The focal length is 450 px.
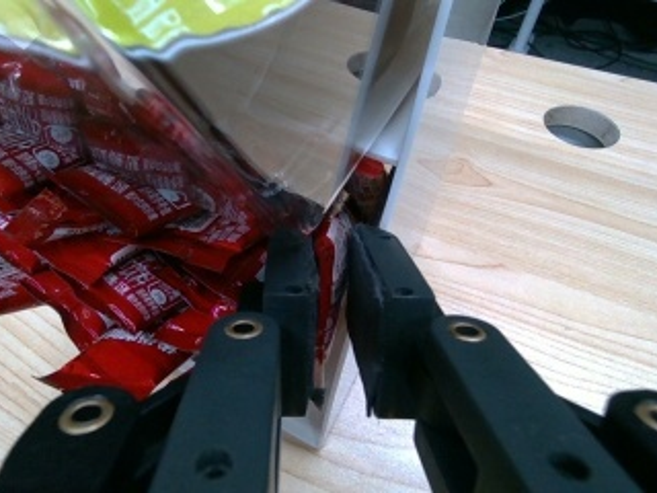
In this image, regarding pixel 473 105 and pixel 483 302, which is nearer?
pixel 483 302

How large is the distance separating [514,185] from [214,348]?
263mm

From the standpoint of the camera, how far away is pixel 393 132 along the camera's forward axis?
0.10 meters

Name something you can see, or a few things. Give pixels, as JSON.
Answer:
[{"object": "clear panel", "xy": [290, 114]}]

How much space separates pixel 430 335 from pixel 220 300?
63 mm

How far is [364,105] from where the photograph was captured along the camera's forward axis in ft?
0.30

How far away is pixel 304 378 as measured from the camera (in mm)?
76

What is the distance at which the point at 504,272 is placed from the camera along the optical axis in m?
0.24

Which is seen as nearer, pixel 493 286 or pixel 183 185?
pixel 183 185

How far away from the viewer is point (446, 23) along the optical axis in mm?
83

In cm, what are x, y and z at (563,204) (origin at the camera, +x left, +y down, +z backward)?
(-14.0, -2.5, -27.8)

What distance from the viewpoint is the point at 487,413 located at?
5.6cm

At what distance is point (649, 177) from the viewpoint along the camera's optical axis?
0.30 m

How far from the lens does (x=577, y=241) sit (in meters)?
0.26

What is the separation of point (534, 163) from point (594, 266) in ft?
0.27

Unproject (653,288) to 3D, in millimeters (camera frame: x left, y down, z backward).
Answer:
(-167, 22, -243)

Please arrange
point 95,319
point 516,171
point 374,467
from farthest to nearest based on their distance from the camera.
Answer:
point 516,171 → point 374,467 → point 95,319

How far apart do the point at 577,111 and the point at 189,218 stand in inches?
13.50
